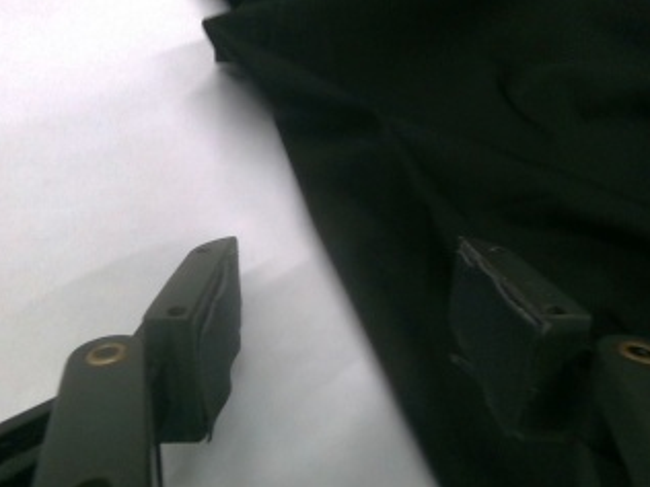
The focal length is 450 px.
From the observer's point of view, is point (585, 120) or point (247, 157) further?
point (585, 120)

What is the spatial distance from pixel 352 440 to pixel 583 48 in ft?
0.57

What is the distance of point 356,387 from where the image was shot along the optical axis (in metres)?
0.11

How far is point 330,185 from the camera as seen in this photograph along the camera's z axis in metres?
0.12

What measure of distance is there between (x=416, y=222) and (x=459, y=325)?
0.03m

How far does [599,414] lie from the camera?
6.4 cm

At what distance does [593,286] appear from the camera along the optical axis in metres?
0.13

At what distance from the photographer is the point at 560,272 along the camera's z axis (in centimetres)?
13.0

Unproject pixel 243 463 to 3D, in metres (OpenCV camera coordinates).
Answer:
(-0.018, 0.050, 0.100)

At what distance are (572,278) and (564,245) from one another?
11 millimetres

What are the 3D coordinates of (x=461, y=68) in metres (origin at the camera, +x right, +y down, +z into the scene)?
(0.049, -0.063, 0.163)

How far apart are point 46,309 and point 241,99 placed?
8.3 centimetres

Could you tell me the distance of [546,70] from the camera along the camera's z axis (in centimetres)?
17.2

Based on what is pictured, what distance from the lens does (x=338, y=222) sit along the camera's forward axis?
0.11m

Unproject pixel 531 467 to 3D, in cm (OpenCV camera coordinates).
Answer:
(4.2, 4.6, 9.3)

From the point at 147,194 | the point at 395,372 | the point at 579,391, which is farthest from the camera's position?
the point at 147,194

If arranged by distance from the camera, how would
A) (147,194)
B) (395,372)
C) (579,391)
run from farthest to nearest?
(147,194) → (395,372) → (579,391)

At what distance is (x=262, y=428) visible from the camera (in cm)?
10.4

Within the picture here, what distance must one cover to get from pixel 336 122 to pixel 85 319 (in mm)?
84

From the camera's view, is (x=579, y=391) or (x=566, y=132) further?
(x=566, y=132)

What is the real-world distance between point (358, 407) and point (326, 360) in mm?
14

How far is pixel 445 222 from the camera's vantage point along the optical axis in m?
0.11

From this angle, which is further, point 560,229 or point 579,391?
point 560,229
